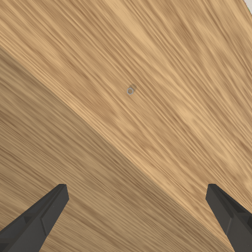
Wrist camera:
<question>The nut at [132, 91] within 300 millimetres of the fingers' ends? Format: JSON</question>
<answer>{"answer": true}</answer>
